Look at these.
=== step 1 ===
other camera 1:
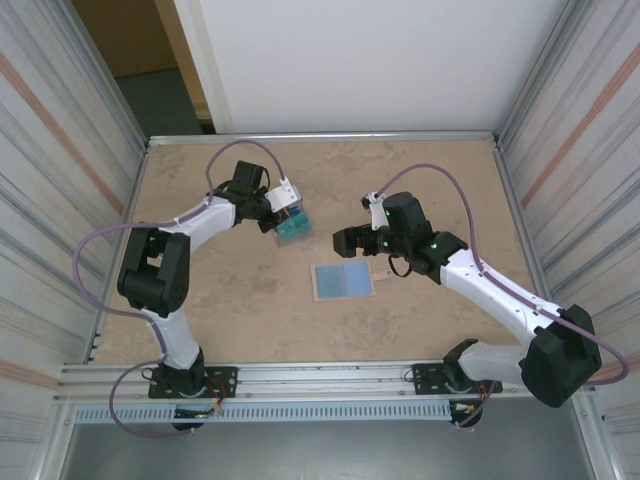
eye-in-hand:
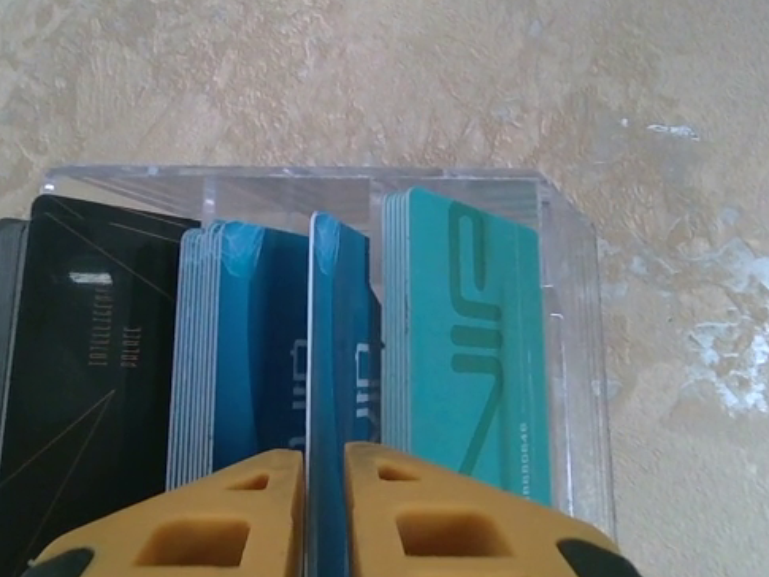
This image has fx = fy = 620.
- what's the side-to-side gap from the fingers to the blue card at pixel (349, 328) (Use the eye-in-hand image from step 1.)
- 5 millimetres to the right
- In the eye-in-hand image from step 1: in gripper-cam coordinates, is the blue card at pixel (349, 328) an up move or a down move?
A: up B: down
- A
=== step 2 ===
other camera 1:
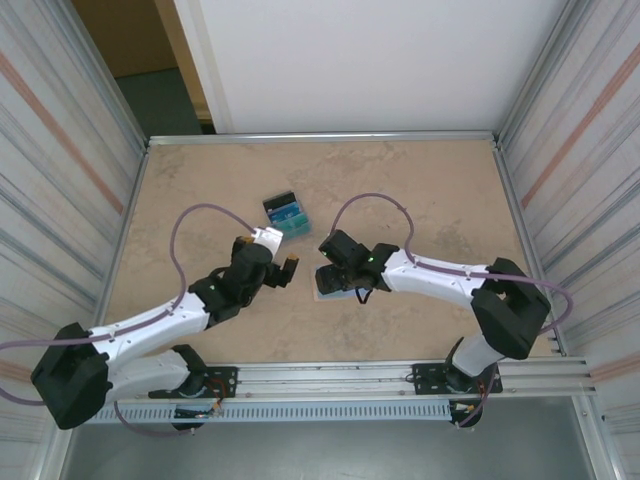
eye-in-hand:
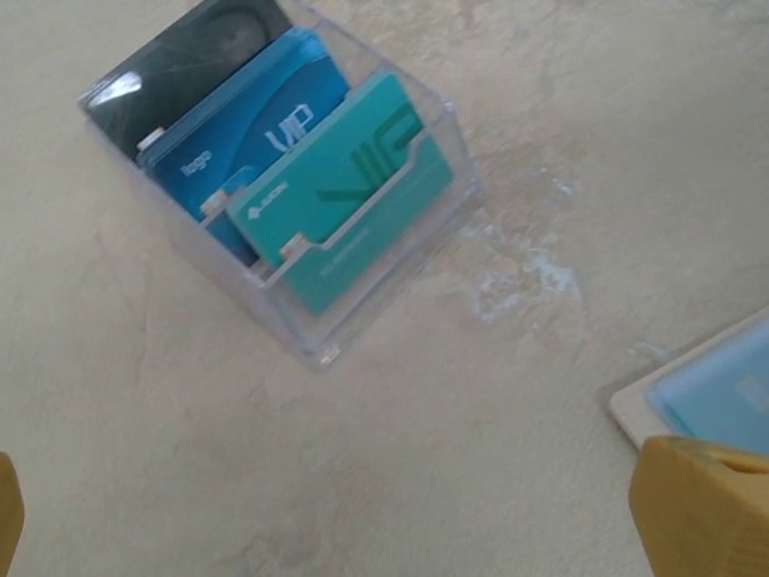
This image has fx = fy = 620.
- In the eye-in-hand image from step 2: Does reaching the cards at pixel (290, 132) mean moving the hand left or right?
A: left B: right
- A
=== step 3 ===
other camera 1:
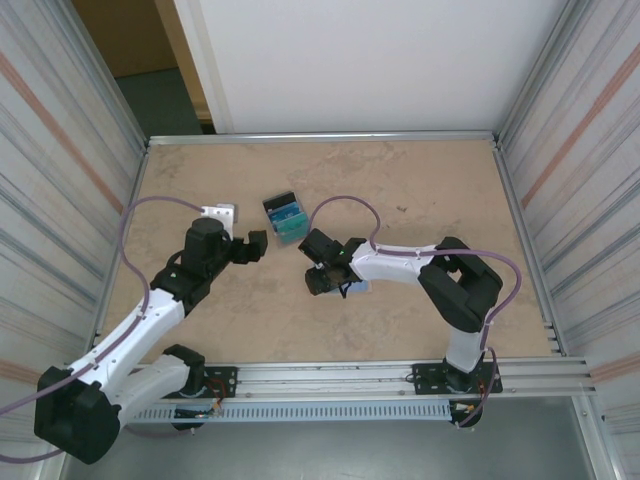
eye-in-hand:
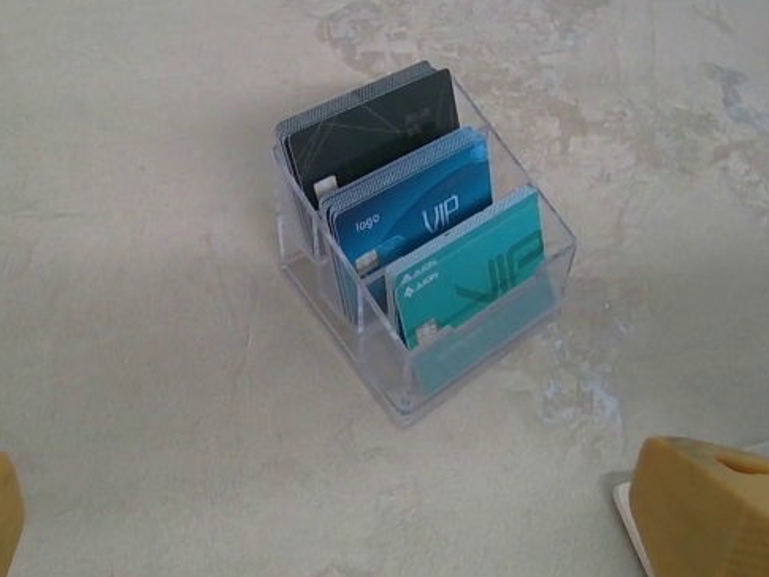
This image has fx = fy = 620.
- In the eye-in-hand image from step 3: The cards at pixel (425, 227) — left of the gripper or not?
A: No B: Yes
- A
